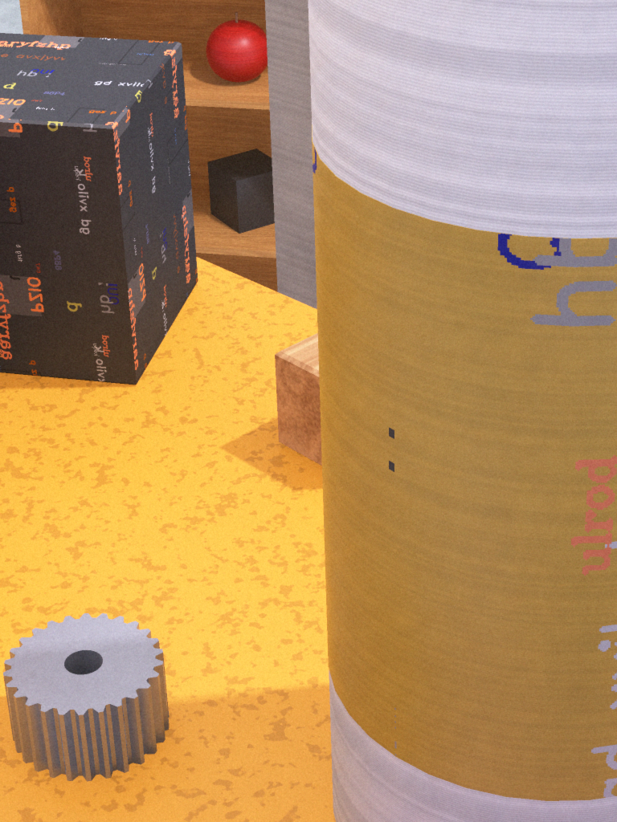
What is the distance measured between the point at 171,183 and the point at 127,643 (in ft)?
0.640

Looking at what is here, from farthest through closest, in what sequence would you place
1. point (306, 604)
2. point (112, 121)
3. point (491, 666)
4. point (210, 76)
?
1. point (210, 76)
2. point (112, 121)
3. point (306, 604)
4. point (491, 666)

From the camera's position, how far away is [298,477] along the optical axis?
0.504 metres

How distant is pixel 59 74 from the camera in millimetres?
541

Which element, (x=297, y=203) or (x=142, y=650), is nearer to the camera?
(x=142, y=650)

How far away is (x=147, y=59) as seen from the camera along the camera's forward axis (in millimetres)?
549

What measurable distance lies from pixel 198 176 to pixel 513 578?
5.532 ft

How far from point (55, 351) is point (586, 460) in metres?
0.280

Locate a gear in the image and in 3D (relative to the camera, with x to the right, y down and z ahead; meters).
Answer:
(87, 696), at (-0.048, 0.062, 0.398)

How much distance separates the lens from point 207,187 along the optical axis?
1961 mm

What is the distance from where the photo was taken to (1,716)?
16.64 inches

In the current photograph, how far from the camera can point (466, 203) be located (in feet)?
0.917

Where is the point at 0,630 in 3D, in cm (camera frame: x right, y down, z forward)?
(-7.6, 5.4, 45.0)

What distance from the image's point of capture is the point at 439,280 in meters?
0.289

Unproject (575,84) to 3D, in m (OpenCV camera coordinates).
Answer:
(0.039, -0.047, 0.265)

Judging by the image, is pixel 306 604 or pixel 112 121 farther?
pixel 112 121

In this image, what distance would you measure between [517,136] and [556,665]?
0.327ft

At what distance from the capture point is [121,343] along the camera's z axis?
54.2 centimetres
